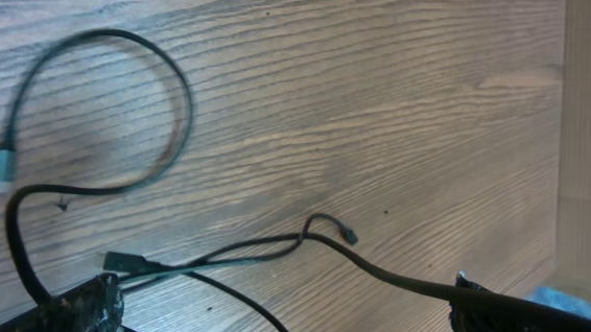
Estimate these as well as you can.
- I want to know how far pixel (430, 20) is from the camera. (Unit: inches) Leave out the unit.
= 16.4
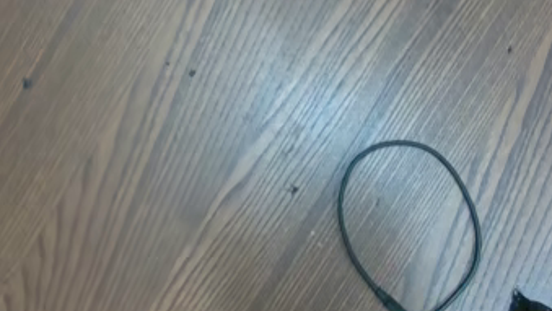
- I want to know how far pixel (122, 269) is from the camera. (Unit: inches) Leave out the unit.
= 18.0
